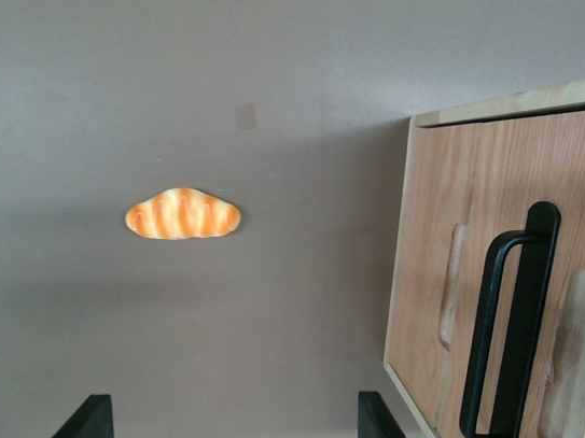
> 0.25 metres forward along the gripper axis — would that still leave it short of the black handle at pixel (537, 240)? (yes/no)
No
> For the black handle at pixel (537, 240), what's the left/right correction for the gripper?
Right 0.194 metres
> how much do we shift the wrist sideways to center the fingers on the orange striped toy bread
Left 0.087 metres
> What's the image-vertical offset of the orange striped toy bread from the gripper's line in the wrist camera?
Up 0.035 metres
> Vertical misalignment, gripper frame, to the black handle at pixel (537, 240): how much and which way?
Up 0.037 metres
> Forward distance along the gripper's axis, fingertips to the orange striped toy bread?
Approximately 0.341 metres
